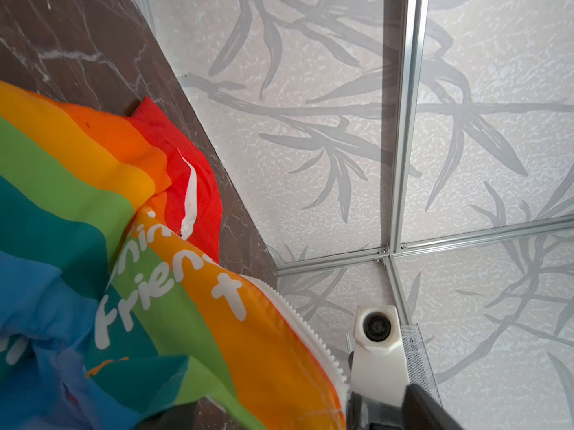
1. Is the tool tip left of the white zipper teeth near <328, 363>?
Yes.
